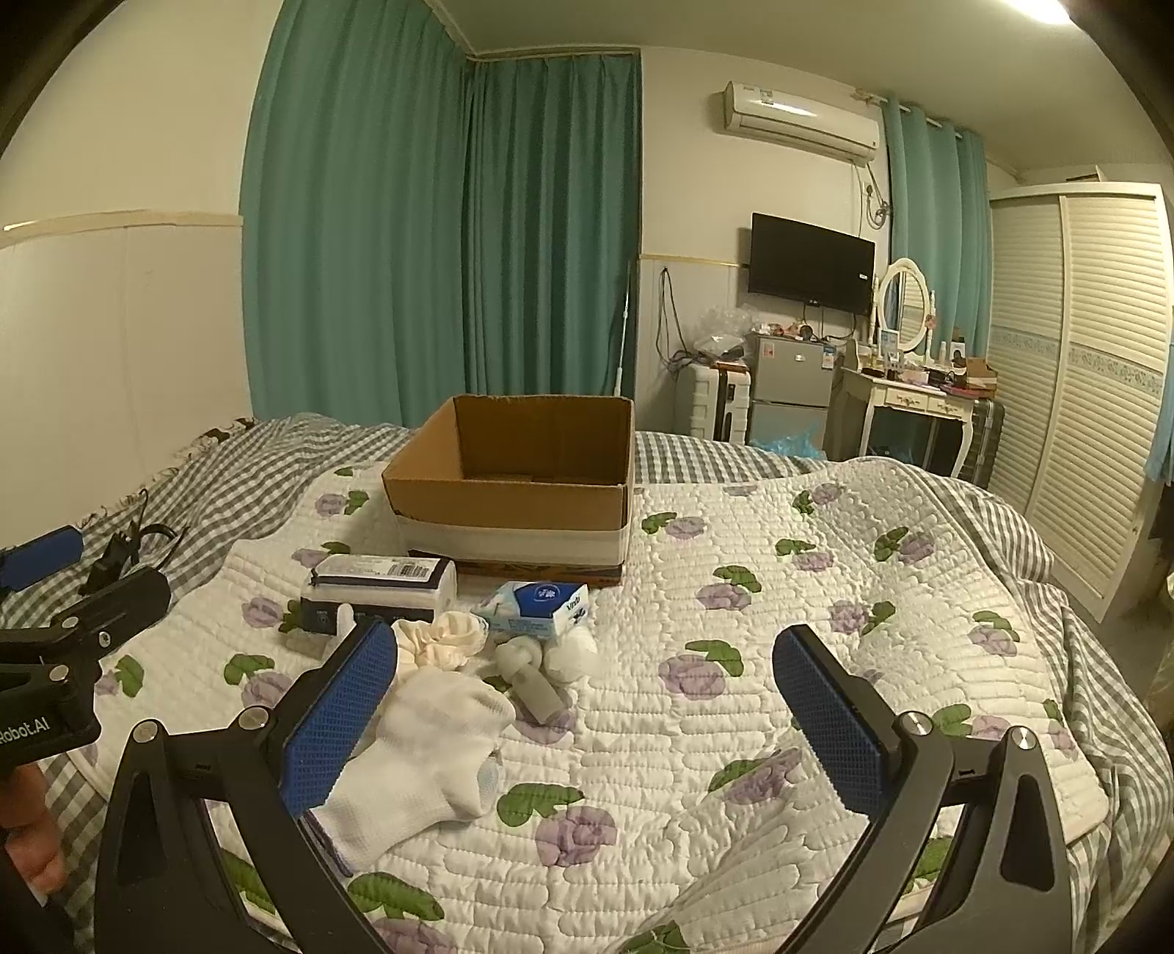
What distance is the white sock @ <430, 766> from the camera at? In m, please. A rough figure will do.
~0.18 metres
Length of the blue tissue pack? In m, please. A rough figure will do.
~0.08 metres
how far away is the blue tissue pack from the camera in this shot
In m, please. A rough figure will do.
~0.30 metres
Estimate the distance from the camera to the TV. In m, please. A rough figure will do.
~1.90 metres
